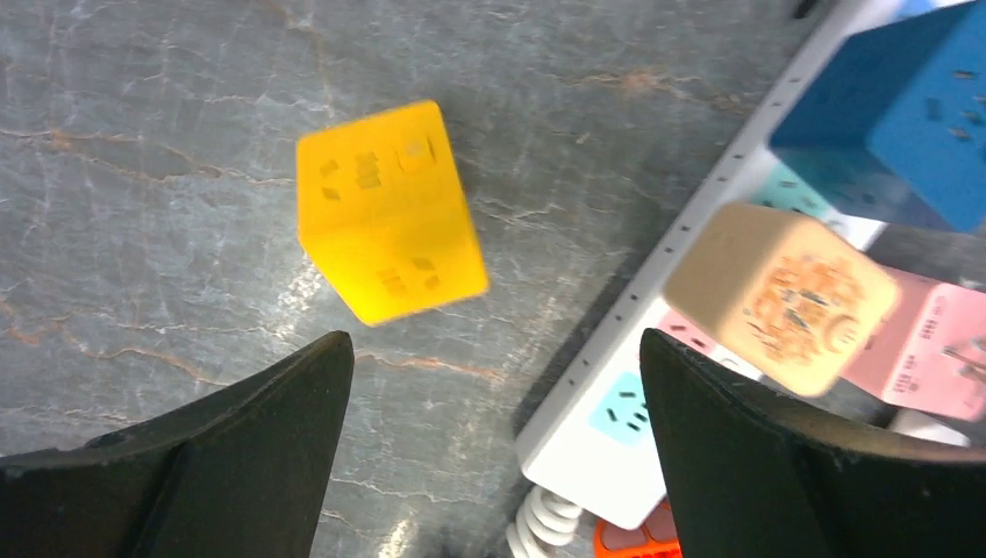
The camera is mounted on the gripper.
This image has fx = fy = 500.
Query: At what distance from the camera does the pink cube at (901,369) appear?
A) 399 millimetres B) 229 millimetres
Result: B
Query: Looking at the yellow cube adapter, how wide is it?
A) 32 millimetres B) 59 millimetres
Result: B
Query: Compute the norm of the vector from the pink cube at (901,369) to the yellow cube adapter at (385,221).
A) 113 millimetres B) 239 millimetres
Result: B
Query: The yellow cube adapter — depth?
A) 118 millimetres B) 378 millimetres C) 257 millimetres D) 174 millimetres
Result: D
